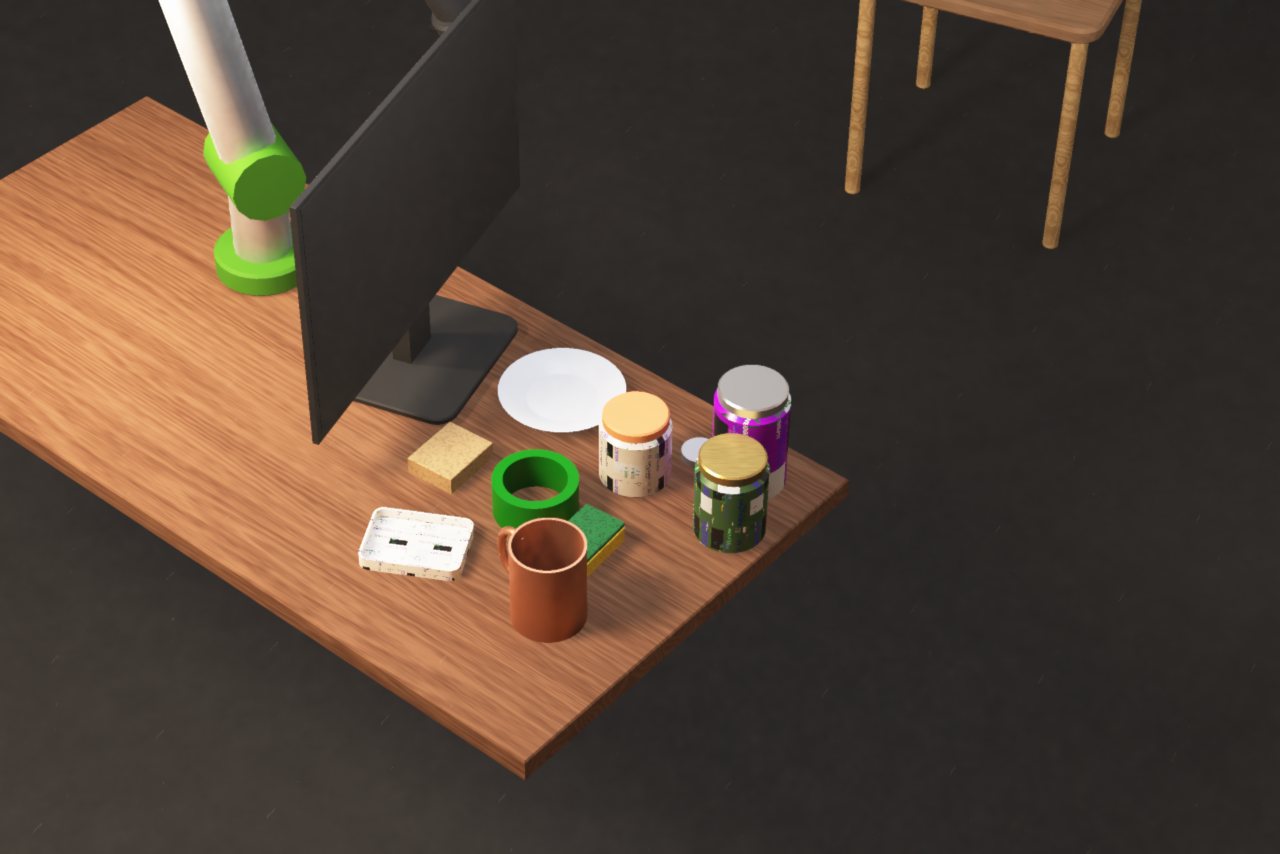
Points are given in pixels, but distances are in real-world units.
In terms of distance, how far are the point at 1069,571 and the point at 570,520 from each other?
1.28 metres

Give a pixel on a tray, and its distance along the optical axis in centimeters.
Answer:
(416, 544), 292.4 centimeters

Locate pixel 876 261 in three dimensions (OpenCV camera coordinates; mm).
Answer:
(420, -294, 4530)

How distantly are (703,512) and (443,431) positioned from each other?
13.83 inches

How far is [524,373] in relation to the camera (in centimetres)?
313.9

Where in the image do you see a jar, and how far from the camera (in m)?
(731, 493), 2.854 m

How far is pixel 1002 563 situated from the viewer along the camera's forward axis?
3963mm

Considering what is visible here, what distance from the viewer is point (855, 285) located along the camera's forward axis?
14.691 feet

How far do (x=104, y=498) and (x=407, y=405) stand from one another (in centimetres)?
37.6

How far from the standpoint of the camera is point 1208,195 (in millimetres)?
4689

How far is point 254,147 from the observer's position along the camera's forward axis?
3.14m

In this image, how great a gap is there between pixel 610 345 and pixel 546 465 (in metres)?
1.38

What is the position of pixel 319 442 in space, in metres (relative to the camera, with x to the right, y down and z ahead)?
(-0.368, 0.018, 2.931)

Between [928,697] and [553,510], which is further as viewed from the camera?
[928,697]

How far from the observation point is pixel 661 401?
2.97 meters

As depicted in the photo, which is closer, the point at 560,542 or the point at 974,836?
the point at 560,542

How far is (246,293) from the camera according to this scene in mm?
3260

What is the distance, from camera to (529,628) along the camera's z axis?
280.7cm

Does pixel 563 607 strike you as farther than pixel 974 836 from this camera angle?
No
